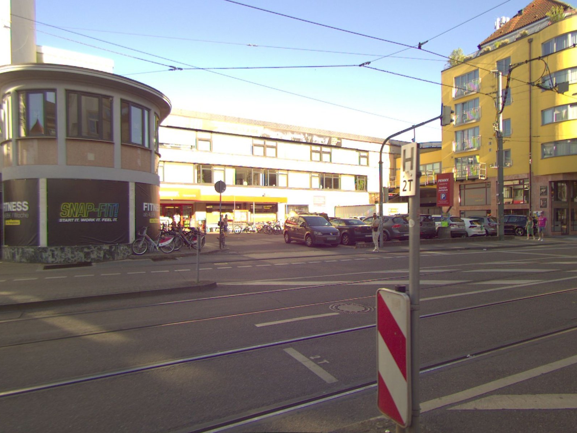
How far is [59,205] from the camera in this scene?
12650 millimetres

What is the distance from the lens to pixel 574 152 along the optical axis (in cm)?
2845

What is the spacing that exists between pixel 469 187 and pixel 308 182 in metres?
16.6

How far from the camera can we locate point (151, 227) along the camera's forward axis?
15328mm

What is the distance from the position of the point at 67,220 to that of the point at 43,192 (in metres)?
1.23

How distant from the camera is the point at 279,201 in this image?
3755cm

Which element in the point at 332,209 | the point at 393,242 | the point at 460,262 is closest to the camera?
the point at 460,262

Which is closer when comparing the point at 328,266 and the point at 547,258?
the point at 328,266

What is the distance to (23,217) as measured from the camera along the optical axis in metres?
12.6

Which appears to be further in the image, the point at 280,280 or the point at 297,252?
the point at 297,252

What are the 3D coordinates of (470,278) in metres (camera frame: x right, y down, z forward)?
(4.37, 1.44, 8.55)

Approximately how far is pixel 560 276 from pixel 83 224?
584 inches

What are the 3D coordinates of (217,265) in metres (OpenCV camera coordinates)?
(-2.32, 1.53, 11.50)

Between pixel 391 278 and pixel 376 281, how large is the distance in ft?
1.78

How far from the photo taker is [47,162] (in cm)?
1253

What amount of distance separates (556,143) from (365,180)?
63.6 feet

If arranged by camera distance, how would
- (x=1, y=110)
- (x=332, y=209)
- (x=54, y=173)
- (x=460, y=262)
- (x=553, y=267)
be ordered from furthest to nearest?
(x=332, y=209) > (x=1, y=110) > (x=54, y=173) > (x=460, y=262) > (x=553, y=267)

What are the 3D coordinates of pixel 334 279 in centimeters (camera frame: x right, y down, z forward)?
(112, 147, 867)

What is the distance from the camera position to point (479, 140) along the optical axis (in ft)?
115

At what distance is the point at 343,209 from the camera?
130 ft

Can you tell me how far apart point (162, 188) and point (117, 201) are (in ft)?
52.5

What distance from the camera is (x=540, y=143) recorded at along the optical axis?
3059cm

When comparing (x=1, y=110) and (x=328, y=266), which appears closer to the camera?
(x=328, y=266)
